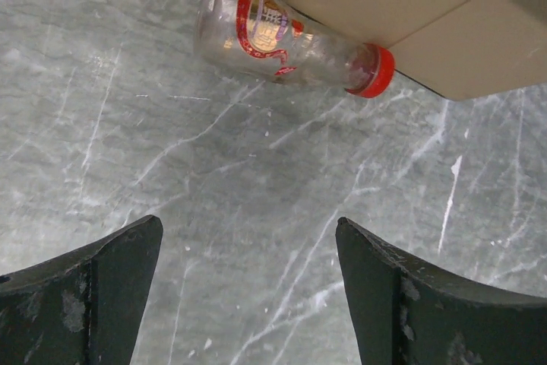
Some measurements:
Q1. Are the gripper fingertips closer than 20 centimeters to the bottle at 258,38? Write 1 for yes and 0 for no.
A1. 1

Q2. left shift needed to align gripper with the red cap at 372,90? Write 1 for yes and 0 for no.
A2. 0

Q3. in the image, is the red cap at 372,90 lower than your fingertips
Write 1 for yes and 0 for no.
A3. 0.

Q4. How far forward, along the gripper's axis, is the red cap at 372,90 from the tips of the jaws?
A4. Roughly 14.0 centimeters.

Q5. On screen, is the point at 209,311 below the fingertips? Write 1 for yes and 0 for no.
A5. 1.

